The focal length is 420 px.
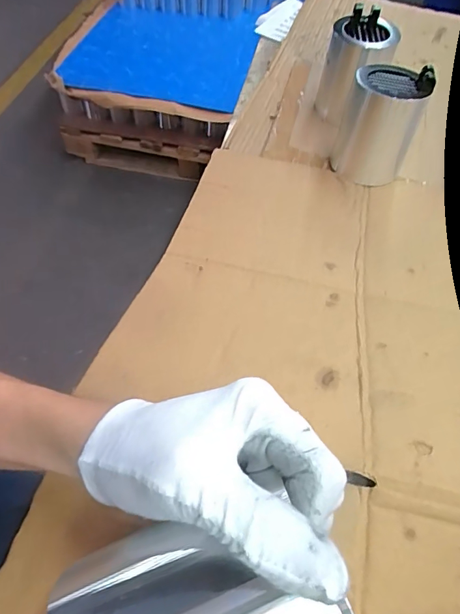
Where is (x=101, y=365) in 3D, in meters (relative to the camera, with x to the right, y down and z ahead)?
(-0.096, 0.044, 0.315)

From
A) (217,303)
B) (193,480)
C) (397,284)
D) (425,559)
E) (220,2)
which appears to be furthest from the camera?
(220,2)

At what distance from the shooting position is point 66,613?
0.583 ft

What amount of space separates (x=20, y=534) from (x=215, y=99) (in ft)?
5.084

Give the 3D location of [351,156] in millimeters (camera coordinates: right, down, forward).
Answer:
(154, -190, 537)

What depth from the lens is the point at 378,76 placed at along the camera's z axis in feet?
1.617

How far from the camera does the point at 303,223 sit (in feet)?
1.612

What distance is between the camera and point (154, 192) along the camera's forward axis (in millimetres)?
1509

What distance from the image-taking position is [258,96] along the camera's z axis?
660 mm

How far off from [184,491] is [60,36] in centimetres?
272.9

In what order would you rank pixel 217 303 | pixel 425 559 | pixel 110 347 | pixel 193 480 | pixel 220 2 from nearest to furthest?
pixel 193 480
pixel 425 559
pixel 110 347
pixel 217 303
pixel 220 2

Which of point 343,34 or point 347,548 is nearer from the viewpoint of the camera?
point 347,548

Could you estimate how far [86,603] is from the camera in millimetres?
178

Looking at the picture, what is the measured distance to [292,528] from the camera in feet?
0.470

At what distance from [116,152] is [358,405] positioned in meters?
1.559

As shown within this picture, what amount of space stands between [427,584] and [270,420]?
156mm

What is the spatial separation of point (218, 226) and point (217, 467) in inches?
13.70

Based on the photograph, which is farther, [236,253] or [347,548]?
[236,253]

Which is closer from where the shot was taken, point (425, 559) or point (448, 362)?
point (425, 559)

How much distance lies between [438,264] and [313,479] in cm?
36.4

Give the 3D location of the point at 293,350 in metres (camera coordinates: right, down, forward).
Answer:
(0.051, 0.035, 0.340)

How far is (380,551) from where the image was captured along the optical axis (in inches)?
9.84

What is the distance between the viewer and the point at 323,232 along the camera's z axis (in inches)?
19.15
